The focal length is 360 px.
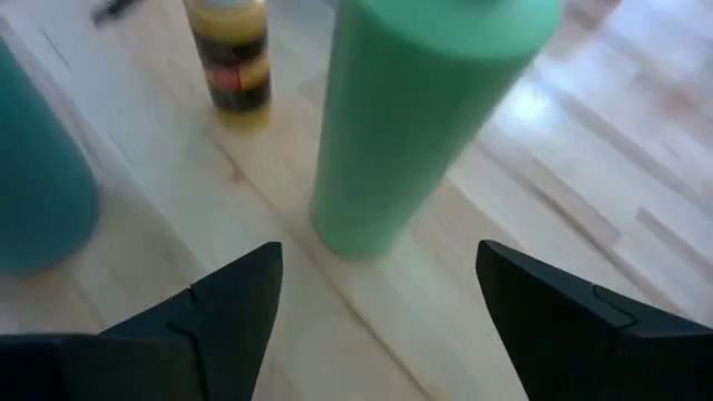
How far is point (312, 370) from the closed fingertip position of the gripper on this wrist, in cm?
8.3

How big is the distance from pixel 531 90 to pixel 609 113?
0.060 meters

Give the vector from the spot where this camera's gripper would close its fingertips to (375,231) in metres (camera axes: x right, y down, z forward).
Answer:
(-0.002, -0.004, 0.043)

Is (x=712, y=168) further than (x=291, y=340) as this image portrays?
Yes

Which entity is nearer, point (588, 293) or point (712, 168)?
point (588, 293)

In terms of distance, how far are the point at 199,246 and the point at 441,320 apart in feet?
0.408

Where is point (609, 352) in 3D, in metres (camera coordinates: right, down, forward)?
(0.043, 0.026, 0.060)

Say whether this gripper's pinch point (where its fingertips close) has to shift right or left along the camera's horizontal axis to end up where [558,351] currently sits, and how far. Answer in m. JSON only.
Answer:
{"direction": "right", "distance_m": 0.031}

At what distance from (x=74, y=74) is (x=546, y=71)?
31.6cm

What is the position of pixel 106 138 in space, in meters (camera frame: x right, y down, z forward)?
(-0.135, -0.032, 0.195)

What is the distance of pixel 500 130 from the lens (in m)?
0.239

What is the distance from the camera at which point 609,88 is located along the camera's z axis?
0.900 ft

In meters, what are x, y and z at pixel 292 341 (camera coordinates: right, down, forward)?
(-0.028, 0.066, 0.165)

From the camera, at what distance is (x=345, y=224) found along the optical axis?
0.503 ft

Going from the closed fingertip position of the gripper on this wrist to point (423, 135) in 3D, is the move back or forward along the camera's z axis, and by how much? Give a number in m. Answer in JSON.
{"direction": "back", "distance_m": 0.018}

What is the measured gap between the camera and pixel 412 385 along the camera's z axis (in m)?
0.164

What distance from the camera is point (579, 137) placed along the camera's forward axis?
247 mm

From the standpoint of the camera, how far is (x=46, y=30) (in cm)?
21.9

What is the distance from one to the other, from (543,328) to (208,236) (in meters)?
0.153

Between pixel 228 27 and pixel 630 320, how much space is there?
0.527 ft

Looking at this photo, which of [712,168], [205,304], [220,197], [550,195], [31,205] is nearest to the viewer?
[205,304]

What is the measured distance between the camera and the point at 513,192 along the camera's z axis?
21.9cm

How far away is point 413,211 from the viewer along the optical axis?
14.4 cm

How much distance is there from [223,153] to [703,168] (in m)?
0.319

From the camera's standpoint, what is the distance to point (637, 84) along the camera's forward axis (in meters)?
0.281

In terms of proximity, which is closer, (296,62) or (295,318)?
(295,318)

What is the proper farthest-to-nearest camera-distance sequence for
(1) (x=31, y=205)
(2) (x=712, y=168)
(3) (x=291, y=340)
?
(2) (x=712, y=168) > (3) (x=291, y=340) > (1) (x=31, y=205)
